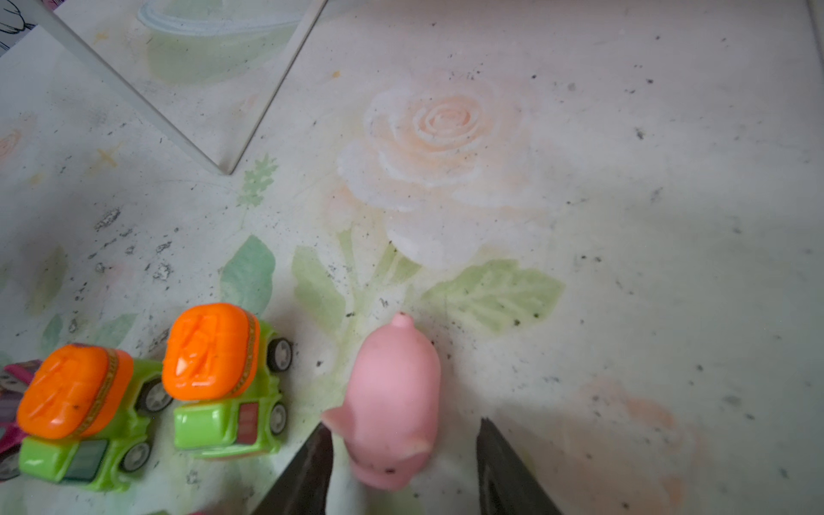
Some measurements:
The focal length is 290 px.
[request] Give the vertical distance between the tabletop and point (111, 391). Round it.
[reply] 3 cm
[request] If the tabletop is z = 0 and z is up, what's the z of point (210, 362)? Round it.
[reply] 4 cm
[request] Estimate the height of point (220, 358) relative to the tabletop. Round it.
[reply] 4 cm
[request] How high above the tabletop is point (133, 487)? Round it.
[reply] 0 cm
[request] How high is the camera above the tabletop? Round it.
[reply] 12 cm
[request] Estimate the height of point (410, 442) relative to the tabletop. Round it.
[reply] 2 cm
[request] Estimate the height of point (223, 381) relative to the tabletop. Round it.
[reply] 3 cm
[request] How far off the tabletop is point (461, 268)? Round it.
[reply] 0 cm
